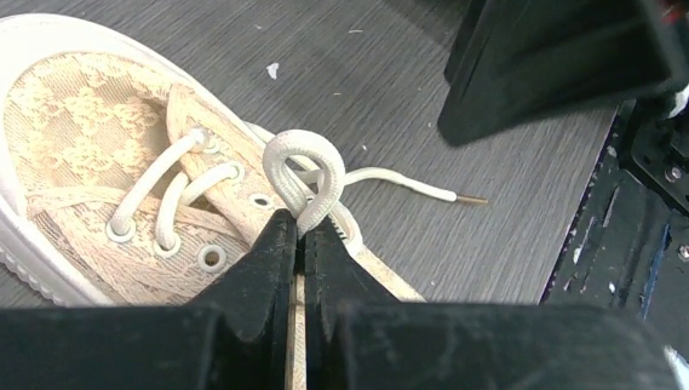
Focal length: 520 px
1. Guess how far the surface at 366,210 is from the lens.
26.7 cm from the camera.
2. From where this photo was taken, how far away is the surface at 591,217?
That's 34.1 cm.
3. I need to know which of the surface at 17,74 and the surface at 614,225 is farther from the camera.
The surface at 614,225 is the more distant one.
4. How far is it from the surface at 591,217 over to the surface at 52,275?
Roughly 30.6 cm in a straight line.
